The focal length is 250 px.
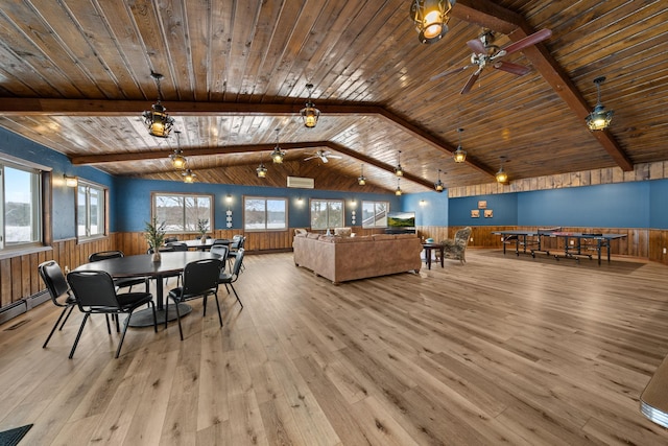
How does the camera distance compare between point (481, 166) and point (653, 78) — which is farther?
point (481, 166)

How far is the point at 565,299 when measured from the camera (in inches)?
157

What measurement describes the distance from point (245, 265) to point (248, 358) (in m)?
4.96

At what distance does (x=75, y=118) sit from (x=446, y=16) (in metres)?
4.76

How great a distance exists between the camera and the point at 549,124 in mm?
5621

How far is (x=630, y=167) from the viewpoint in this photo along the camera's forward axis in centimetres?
661

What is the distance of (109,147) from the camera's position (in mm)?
5043

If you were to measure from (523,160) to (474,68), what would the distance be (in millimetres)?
4891

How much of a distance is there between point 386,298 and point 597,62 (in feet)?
15.8

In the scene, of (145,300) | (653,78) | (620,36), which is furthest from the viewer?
(653,78)

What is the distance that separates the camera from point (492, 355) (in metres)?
2.40

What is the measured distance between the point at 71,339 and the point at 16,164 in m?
2.98

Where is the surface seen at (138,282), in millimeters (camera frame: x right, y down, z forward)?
(-2550, 775, 3295)

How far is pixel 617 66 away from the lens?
151 inches

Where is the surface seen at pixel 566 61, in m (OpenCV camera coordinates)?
(3.56, -2.48, 3.88)

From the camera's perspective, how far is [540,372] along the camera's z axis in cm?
213

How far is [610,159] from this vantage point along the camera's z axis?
667 cm

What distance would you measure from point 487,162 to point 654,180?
3991mm

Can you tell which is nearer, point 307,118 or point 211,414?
point 211,414

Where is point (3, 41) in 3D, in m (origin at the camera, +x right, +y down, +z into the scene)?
(-2.74, -1.51, 2.10)

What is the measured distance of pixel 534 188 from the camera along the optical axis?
8.51m

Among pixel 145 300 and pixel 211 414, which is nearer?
pixel 211 414

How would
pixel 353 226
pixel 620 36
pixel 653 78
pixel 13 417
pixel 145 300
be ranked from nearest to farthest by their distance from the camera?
pixel 13 417 → pixel 145 300 → pixel 620 36 → pixel 653 78 → pixel 353 226
